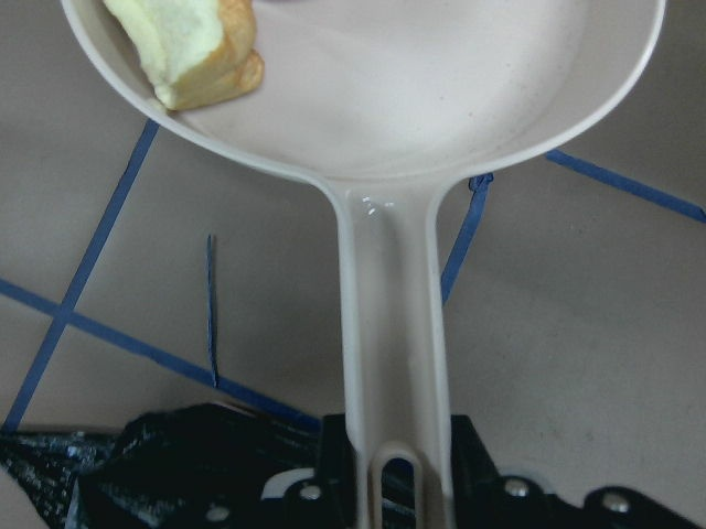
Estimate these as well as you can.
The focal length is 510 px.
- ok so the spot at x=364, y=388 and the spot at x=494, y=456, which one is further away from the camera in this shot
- The spot at x=494, y=456.
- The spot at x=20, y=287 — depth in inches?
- ~14.2 in.
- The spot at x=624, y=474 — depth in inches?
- ~13.4 in.
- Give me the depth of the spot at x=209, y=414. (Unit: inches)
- ~13.5 in.
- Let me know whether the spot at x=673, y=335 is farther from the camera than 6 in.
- Yes.
